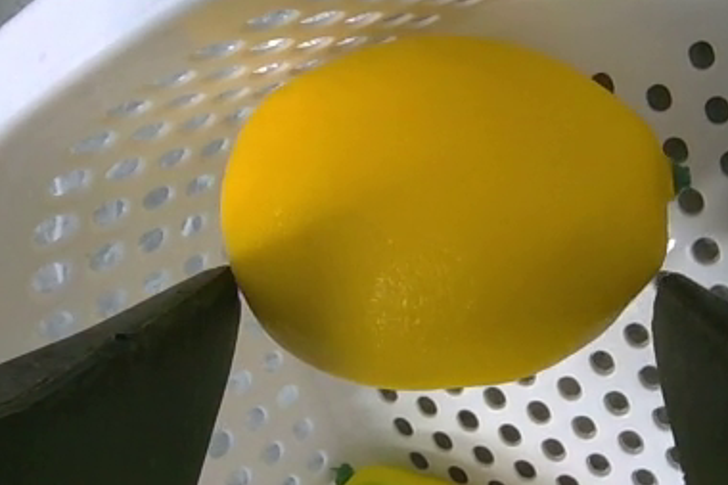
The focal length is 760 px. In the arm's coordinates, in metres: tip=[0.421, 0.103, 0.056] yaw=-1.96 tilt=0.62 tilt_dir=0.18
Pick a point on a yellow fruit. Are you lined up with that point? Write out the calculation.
Yellow fruit: pixel (449, 211)
Where the gripper would land, going straight down: (439, 290)
Error right in the picture ≈ 0.007 m
Error up in the picture ≈ 0.021 m
Picture right, in the arm's axes = (cos(yaw), sin(yaw)) = (cos(-1.96), sin(-1.96)) = (-0.379, -0.925)
Picture up, in the arm's axes = (-sin(yaw), cos(yaw)) = (0.925, -0.379)
Move = error right × picture right + error up × picture up = 0.007 × (-0.379, -0.925) + 0.021 × (0.925, -0.379) = (0.017, -0.014) m
New position = tip + move = (0.421, 0.103) + (0.017, -0.014) = (0.438, 0.089) m
Length of the move = √(0.017² + (-0.014)²) = 0.022 m
Lined up (within 0.02 m)? 0.022 ≥ 0.02, so no
